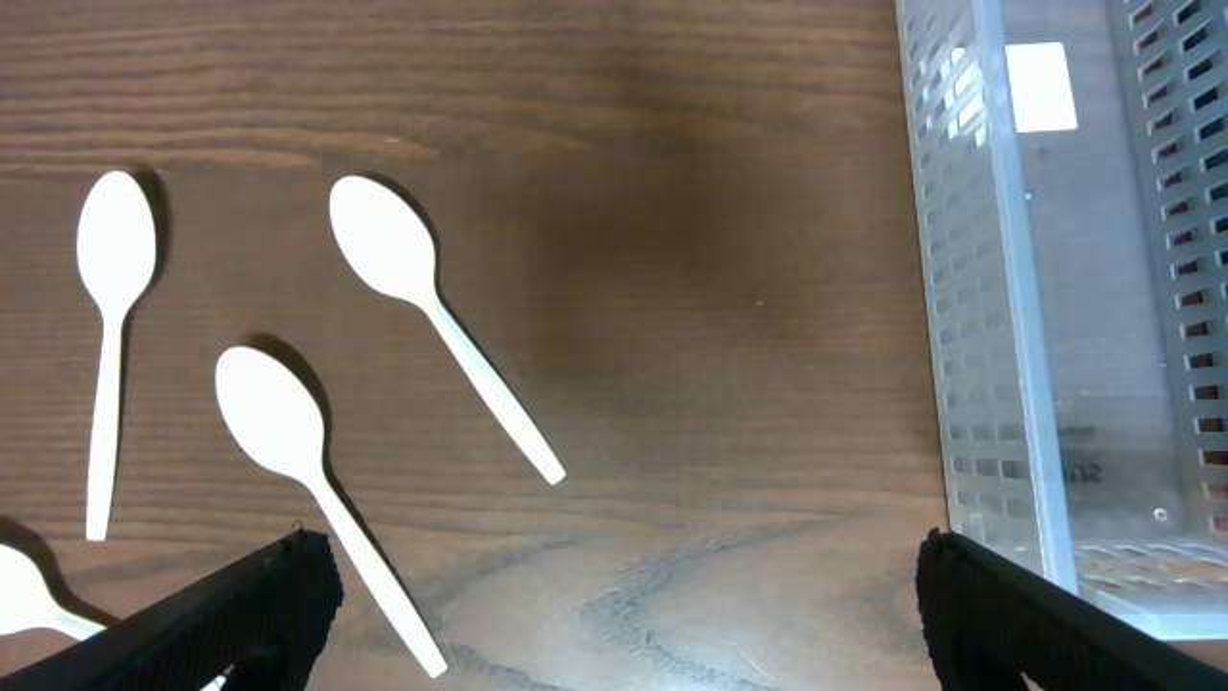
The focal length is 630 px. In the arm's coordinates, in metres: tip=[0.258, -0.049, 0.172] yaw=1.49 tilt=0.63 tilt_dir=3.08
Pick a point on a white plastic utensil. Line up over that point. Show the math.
White plastic utensil: at (118, 238)
Going straight down, the gripper lands at: (621, 493)
Offset right in the picture ≈ -0.242 m
Offset up in the picture ≈ 0.115 m
Picture right, in the arm's axes = (cos(yaw), sin(yaw)) = (cos(1.49), sin(1.49)) = (0.081, 0.997)
Picture up, in the arm's axes = (-sin(yaw), cos(yaw)) = (-0.997, 0.081)
Move = offset right × picture right + offset up × picture up = -0.242 × (0.081, 0.997) + 0.115 × (-0.997, 0.081) = (-0.134, -0.232) m
New position = tip + move = (0.258, -0.049) + (-0.134, -0.232) = (0.124, -0.281) m
Distance to move = √((-0.134)² + (-0.232)²) = 0.268 m
Lined up to begin with (within 0.02 m)? 0.268 ≥ 0.02, so no
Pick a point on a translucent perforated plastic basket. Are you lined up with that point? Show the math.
Translucent perforated plastic basket: at (1071, 169)
Going straight down, the gripper lands at: (621, 493)
Offset right in the picture ≈ 0.211 m
Offset up in the picture ≈ 0.150 m
Picture right, in the arm's axes = (cos(yaw), sin(yaw)) = (cos(1.49), sin(1.49)) = (0.081, 0.997)
Picture up, in the arm's axes = (-sin(yaw), cos(yaw)) = (-0.997, 0.081)
Move = offset right × picture right + offset up × picture up = 0.211 × (0.081, 0.997) + 0.150 × (-0.997, 0.081) = (-0.132, 0.223) m
New position = tip + move = (0.258, -0.049) + (-0.132, 0.223) = (0.126, 0.174) m
Distance to move = √((-0.132)² + 0.223²) = 0.259 m
Lined up (within 0.02 m)? 0.259 ≥ 0.02, so no
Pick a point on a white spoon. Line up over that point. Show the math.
White spoon: at (380, 233)
Going straight down, the gripper lands at: (621, 493)
Offset right in the picture ≈ -0.114 m
Offset up in the picture ≈ 0.118 m
Picture right, in the arm's axes = (cos(yaw), sin(yaw)) = (cos(1.49), sin(1.49)) = (0.081, 0.997)
Picture up, in the arm's axes = (-sin(yaw), cos(yaw)) = (-0.997, 0.081)
Move = offset right × picture right + offset up × picture up = -0.114 × (0.081, 0.997) + 0.118 × (-0.997, 0.081) = (-0.127, -0.104) m
New position = tip + move = (0.258, -0.049) + (-0.127, -0.104) = (0.131, -0.153) m
Distance to move = √((-0.127)² + (-0.104)²) = 0.164 m
Lined up to begin with (within 0.02 m)? 0.164 ≥ 0.02, so no
